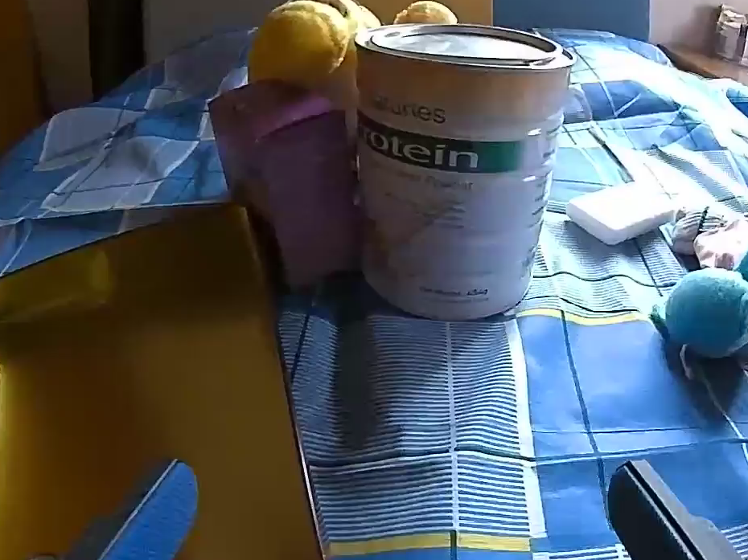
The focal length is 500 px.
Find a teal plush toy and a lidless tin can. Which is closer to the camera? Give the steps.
Teal plush toy: at (712, 311), depth ≈ 26.1 cm
Lidless tin can: at (457, 104), depth ≈ 22.5 cm
Depths: 22.5 < 26.1
Closer: lidless tin can
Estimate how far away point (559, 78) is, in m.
0.231
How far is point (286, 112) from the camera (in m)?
0.275
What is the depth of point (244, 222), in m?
0.318
